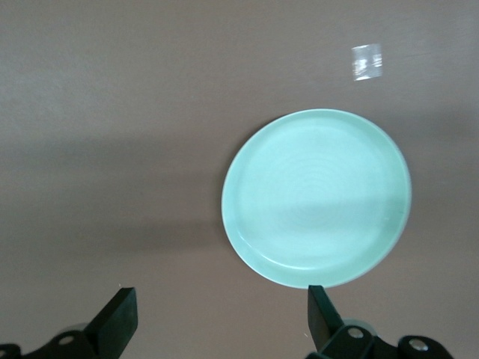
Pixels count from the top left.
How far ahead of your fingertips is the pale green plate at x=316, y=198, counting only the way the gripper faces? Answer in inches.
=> 5.6 inches
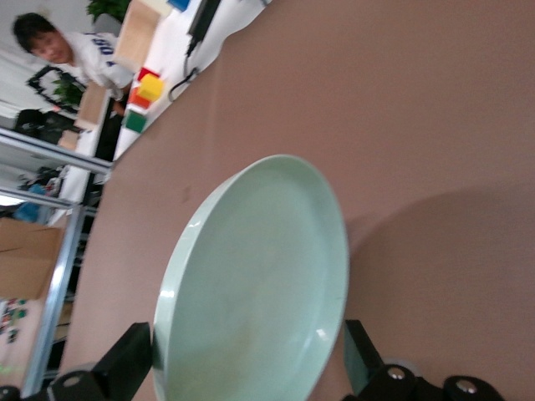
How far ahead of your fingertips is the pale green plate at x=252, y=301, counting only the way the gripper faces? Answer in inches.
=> 1.6 inches
